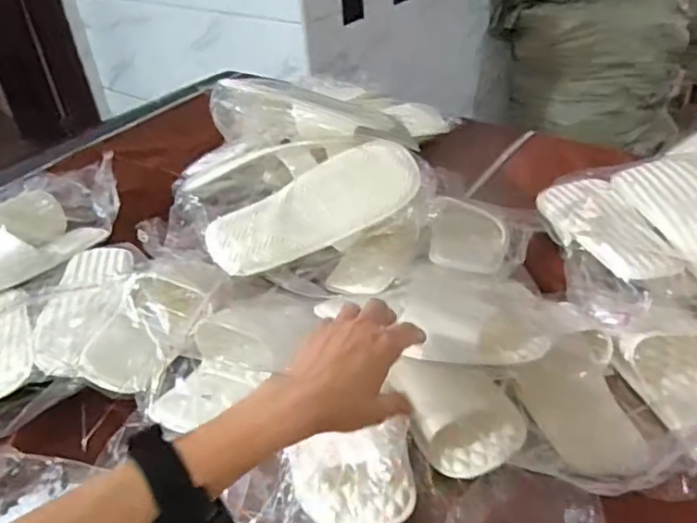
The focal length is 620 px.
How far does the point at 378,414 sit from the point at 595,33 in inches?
103.58

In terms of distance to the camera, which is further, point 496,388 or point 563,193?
point 563,193

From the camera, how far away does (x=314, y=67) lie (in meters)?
1.970

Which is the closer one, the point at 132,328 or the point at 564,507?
the point at 564,507

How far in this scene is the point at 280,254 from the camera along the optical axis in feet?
2.305

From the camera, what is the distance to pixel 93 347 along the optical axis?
0.619m

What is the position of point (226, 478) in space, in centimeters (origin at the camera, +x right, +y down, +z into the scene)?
(-7.1, 12.6, 35.7)

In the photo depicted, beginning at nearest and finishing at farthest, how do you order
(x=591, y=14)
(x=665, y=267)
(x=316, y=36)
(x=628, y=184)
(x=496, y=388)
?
1. (x=496, y=388)
2. (x=665, y=267)
3. (x=628, y=184)
4. (x=316, y=36)
5. (x=591, y=14)

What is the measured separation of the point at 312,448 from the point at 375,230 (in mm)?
306

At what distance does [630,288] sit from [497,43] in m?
2.323

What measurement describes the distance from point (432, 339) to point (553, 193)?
0.349 meters

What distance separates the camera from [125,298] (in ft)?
2.222

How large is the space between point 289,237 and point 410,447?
0.280m

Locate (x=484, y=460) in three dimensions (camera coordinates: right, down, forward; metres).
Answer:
(0.116, 0.169, 0.528)

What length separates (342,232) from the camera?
2.364 feet

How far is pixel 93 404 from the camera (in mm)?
629

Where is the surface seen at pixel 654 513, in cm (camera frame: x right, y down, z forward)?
(26.1, 21.4, 53.2)

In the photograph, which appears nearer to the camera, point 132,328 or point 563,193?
point 132,328

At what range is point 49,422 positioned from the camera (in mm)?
621

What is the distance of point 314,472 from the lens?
1.675ft

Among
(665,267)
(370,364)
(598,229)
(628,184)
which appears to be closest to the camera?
(370,364)

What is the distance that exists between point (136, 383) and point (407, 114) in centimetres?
71.8

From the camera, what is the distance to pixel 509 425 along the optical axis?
558 millimetres
